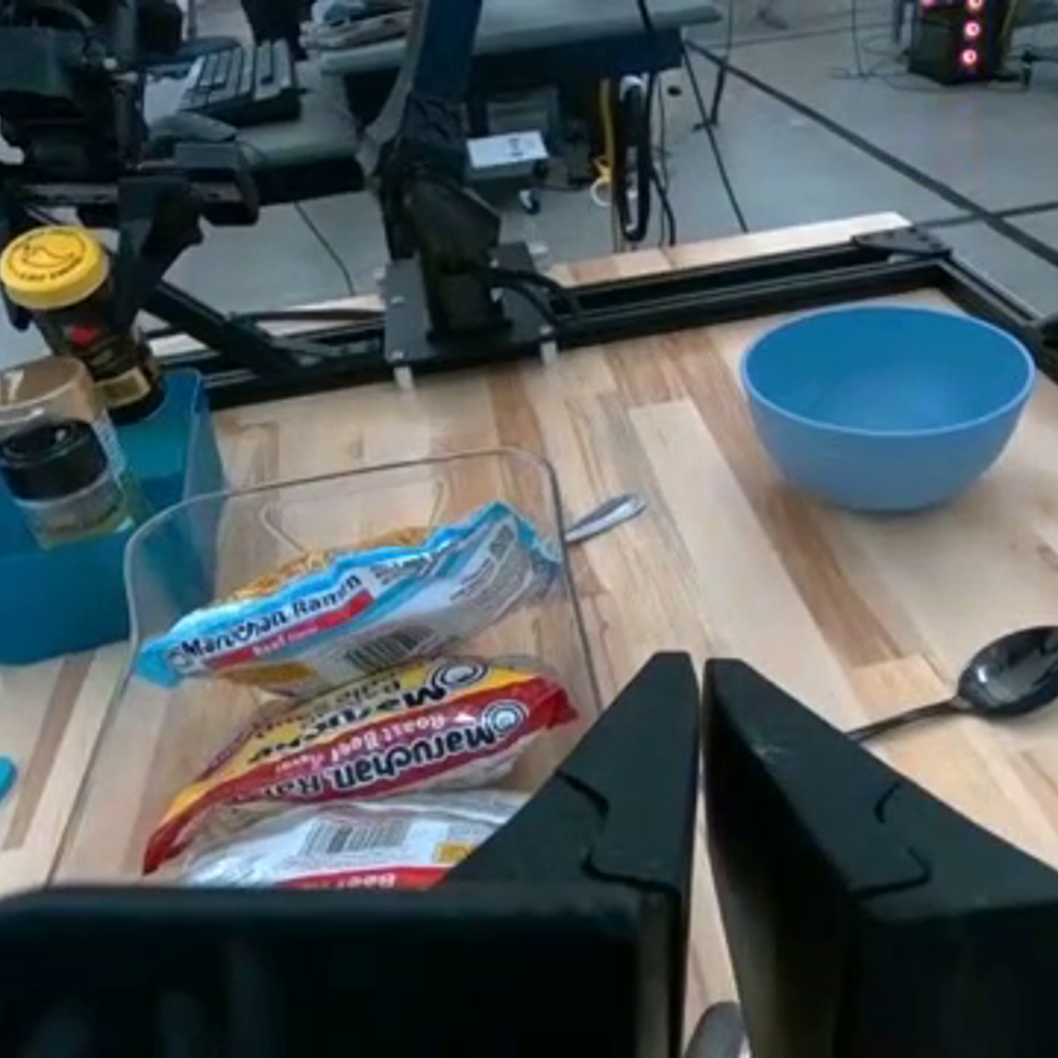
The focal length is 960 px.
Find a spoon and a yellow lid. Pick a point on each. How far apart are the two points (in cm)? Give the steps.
Spoon: at (1018, 674), depth ≈ 39.0 cm
Yellow lid: at (54, 263), depth ≈ 48.0 cm
Difference across the image ≈ 48.9 cm
Depth difference = 48.0 - 39.0 = 9.0 cm
Total distance = sqrt(difference across the image^2 + depth difference^2) = sqrt(48.9^2 + 9.0^2) = 49.7 cm
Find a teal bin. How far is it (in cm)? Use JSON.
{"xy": [39, 601], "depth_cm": 45.4}
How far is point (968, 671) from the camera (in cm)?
40.7
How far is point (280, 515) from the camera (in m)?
0.56
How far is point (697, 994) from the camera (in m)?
0.31
